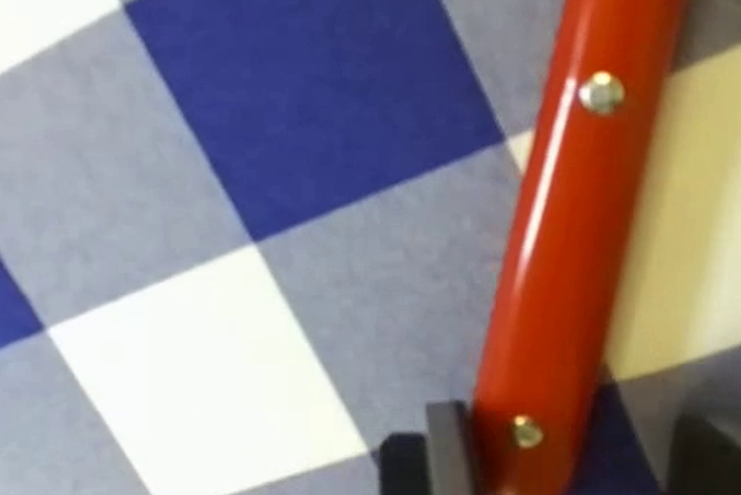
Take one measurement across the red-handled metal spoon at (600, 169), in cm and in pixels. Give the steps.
Physical size ≈ 1.6 cm
Endpoints: (528, 152), (643, 179)
Size in the image = √((643 - 528)² + (179 - 152)²) = 118 px
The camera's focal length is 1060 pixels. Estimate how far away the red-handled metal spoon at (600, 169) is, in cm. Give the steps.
Distance from the camera = focal length × physical size / size in the image = 1060 × 1.6 / 118 = 14.4 cm
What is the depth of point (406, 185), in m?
0.163
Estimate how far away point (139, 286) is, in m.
0.183
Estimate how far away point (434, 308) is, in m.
0.172
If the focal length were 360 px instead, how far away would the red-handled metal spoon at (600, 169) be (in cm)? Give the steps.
Distance from the camera = focal length × physical size / size in the image = 360 × 1.6 / 118 = 4.9 cm
